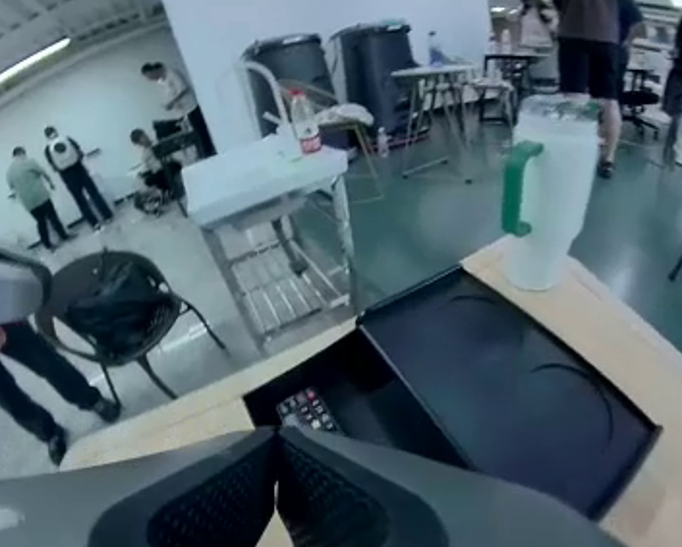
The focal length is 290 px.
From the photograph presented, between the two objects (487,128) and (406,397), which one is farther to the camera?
(487,128)

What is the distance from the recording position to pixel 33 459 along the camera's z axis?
0.81 m

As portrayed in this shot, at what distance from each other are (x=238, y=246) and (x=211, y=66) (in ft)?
4.11

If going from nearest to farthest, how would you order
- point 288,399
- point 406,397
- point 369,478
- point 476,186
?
point 369,478 < point 406,397 < point 288,399 < point 476,186

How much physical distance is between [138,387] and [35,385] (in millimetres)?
922

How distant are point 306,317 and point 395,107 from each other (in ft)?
6.75

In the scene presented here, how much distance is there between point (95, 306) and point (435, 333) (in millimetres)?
1017

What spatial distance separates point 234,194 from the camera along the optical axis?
73.3cm

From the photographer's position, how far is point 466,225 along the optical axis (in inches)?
55.40

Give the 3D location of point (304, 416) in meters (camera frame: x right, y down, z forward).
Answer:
(-0.031, 0.133, 0.253)

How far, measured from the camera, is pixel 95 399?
1027 mm

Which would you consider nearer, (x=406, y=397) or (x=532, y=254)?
(x=406, y=397)

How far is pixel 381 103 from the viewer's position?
7.307ft

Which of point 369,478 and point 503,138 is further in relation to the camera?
point 503,138

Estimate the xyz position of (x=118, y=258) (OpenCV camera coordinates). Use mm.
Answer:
(-917, -75, 1005)

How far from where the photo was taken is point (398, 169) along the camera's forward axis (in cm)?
208.4

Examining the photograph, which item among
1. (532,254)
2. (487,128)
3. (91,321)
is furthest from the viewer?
(487,128)

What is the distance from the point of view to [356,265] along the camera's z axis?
1.29 metres

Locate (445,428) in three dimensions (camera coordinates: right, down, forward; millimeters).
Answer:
(78, 108, 194)

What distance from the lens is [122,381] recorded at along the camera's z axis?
47.46 inches

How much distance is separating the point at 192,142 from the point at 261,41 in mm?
1358

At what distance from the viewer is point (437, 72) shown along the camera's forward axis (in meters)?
1.39

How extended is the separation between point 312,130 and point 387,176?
129.3 centimetres
